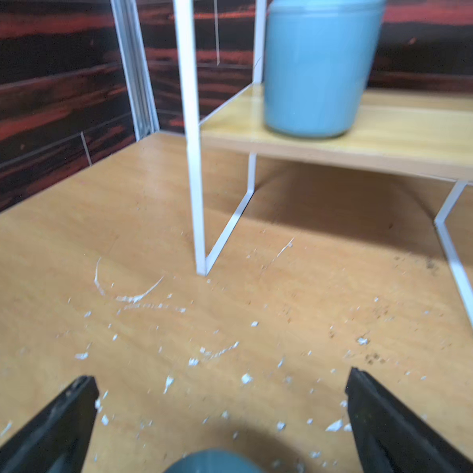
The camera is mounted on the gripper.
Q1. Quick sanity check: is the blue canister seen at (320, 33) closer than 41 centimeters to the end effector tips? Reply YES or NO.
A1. YES.

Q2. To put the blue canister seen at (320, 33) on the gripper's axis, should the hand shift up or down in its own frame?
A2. Up.

